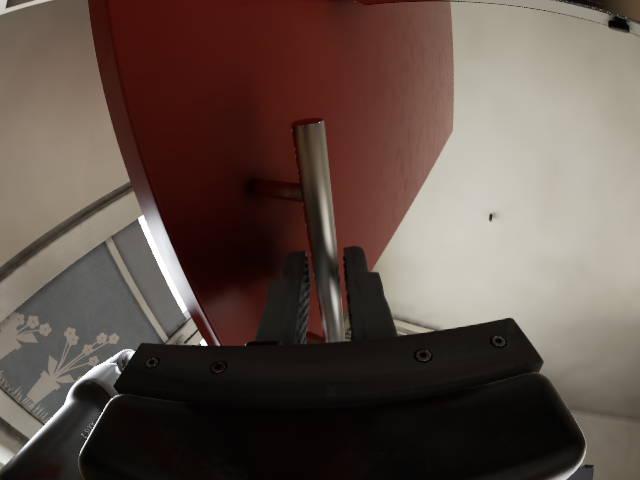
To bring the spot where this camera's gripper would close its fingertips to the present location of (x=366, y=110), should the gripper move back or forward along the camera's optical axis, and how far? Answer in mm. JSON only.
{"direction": "forward", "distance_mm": 65}

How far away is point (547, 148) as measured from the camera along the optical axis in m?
1.011

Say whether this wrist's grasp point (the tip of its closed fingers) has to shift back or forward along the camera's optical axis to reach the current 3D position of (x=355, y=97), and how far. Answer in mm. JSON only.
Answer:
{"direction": "forward", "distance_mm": 44}

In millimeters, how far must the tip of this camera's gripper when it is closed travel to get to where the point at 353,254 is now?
21

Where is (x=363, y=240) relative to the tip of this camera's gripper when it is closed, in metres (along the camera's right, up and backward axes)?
(0.036, 0.013, -0.114)

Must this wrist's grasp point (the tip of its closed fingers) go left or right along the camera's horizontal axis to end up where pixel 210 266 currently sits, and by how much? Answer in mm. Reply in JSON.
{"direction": "left", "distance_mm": 50}

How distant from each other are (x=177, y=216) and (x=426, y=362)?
0.094 metres

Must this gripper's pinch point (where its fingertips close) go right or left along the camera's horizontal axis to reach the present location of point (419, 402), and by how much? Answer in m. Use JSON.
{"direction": "right", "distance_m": 0.017}

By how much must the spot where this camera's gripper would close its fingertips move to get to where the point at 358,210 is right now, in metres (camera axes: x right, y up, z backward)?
(0.029, 0.038, -0.089)

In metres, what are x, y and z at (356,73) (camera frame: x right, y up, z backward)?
(0.027, 0.123, -0.201)

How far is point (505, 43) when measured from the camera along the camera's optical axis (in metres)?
0.879

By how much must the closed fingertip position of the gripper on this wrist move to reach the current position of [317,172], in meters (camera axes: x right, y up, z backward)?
(-0.004, 0.038, 0.055)

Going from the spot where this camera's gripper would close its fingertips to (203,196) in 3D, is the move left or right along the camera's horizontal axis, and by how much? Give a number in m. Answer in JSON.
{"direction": "left", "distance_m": 0.049}

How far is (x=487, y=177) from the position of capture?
4.058ft

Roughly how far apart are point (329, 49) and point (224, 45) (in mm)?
88

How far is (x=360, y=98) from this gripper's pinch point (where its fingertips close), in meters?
0.135

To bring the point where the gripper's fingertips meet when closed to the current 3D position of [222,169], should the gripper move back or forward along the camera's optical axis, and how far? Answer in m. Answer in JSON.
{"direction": "back", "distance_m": 0.046}

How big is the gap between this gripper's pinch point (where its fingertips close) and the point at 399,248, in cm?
161.8

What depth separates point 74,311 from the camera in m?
0.680

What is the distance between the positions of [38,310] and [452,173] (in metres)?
1.679
